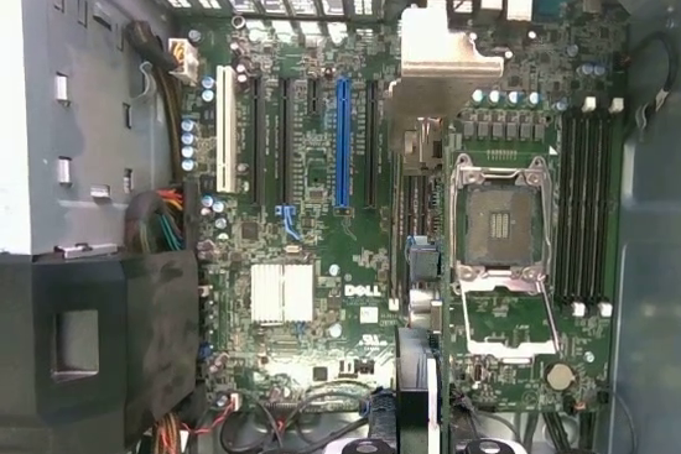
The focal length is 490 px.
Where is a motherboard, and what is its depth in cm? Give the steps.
Pixel: (339, 239)
Edges: (199, 205), (615, 205)
Span in pixels = 615 - 199 = 416 px
Real span ≈ 30.3 cm
Depth = focal length * real span / span in pixels = 490 * 30.3 / 416 = 35.7 cm
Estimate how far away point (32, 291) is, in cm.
20.5
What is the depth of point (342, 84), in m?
0.34
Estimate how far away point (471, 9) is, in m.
0.33
